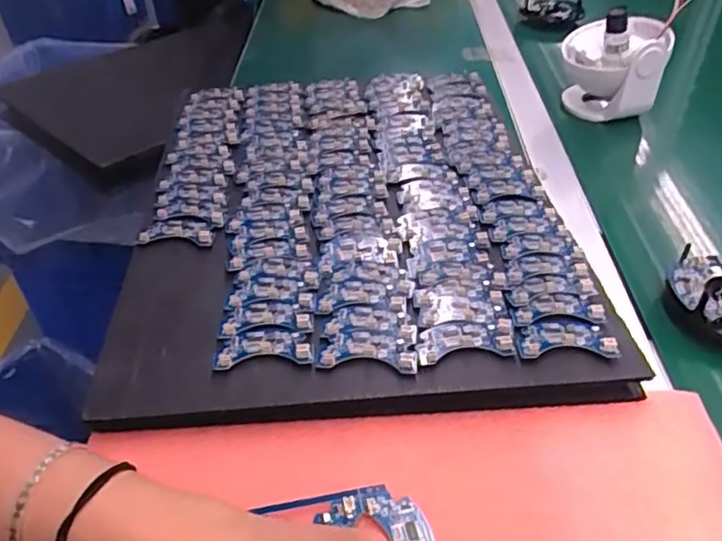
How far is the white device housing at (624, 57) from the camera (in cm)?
74.9
